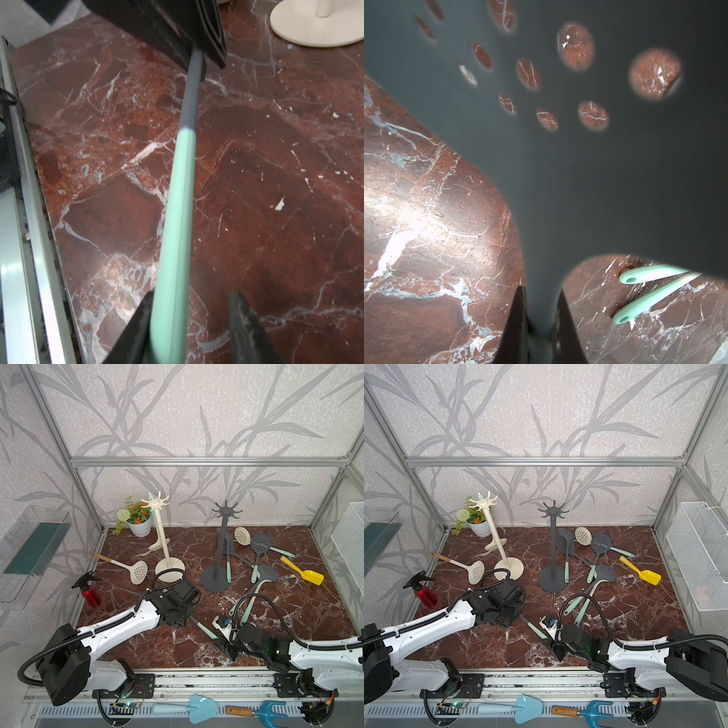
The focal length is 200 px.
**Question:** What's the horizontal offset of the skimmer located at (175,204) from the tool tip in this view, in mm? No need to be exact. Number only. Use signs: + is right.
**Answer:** -7

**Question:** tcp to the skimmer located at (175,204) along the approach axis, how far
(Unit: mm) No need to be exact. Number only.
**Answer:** 5

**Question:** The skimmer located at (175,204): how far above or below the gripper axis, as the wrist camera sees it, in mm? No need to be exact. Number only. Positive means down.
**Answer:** -45

